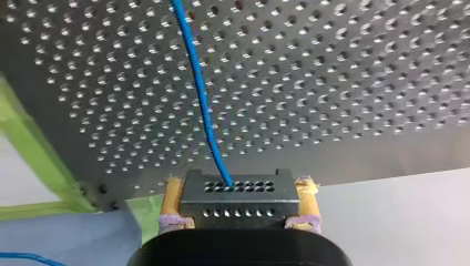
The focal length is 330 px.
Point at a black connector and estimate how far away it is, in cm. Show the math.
Pixel: (238, 202)
Opposite edges: (181, 198), (296, 198)
Size in the image = 296 − 181 = 115 px
True size ≈ 3.4 cm
Distance = focal length × true size ÷ size in the image = 330 × 3.4 ÷ 115 = 9.8 cm
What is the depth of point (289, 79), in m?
0.307
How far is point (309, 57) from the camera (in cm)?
29.2
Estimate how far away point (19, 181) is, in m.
0.408
